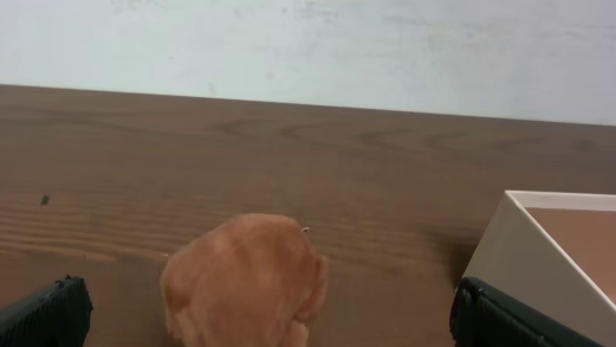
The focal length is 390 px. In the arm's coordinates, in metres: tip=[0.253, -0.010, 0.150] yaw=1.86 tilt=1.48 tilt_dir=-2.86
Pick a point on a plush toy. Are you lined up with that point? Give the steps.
Plush toy: pixel (242, 281)
Where the gripper would land if lowered straight down: below the image
Error right in the image ≈ -0.004 m
Error up in the image ≈ 0.085 m
Image right, in the arm's axes = (cos(yaw), sin(yaw)) = (cos(1.86), sin(1.86)) = (-0.285, 0.958)
Image up, in the arm's axes = (-sin(yaw), cos(yaw)) = (-0.958, -0.285)
Move = error right · image right + error up · image up = -0.004 · (-0.285, 0.958) + 0.085 · (-0.958, -0.285) = (-0.080, -0.028) m
Goal = tip + move = (0.253, -0.010) + (-0.080, -0.028) = (0.173, -0.038) m
Distance to move = √((-0.080)² + (-0.028)²) = 0.085 m
Lined up (within 0.02 m)? 0.085 ≥ 0.02, so no
